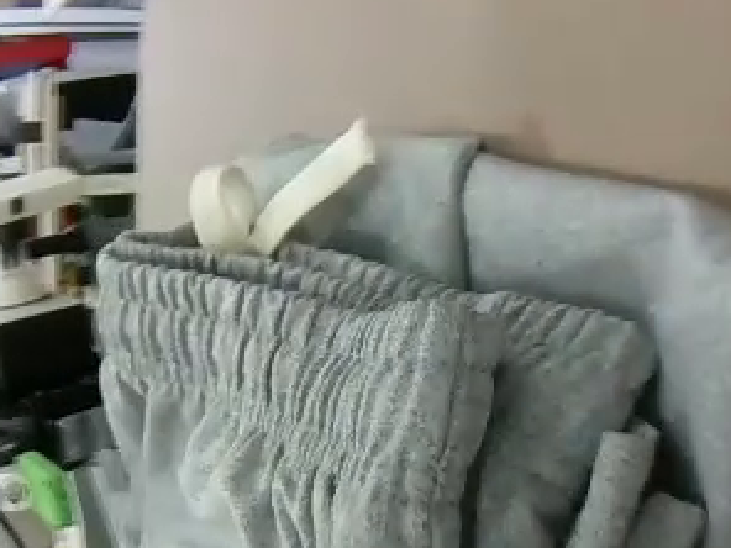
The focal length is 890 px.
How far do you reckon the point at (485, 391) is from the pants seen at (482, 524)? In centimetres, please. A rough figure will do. About 2 centimetres.
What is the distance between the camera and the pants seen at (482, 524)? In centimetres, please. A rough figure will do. About 15 centimetres.
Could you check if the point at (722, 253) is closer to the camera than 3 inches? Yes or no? No.
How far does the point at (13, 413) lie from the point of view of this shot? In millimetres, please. About 415 millimetres.
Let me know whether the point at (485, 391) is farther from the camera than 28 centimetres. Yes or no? No.
